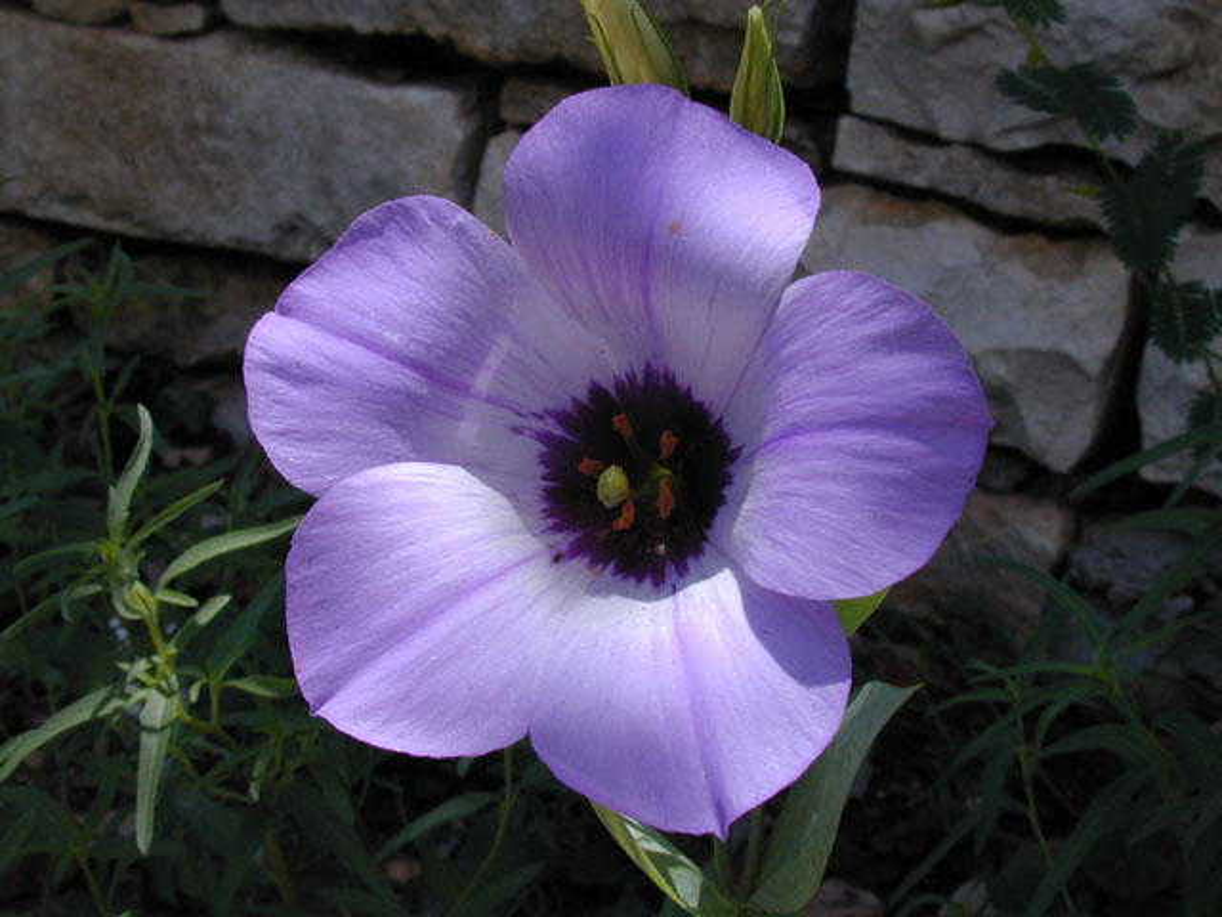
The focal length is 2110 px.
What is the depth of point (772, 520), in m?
0.22
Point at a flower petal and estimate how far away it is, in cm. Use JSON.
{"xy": [409, 350], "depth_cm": 23.4}
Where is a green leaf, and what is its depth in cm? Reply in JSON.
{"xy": [821, 805], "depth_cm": 24.4}
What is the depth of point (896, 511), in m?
0.21
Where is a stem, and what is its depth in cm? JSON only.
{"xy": [753, 854], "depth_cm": 25.8}
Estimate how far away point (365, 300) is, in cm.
23.1
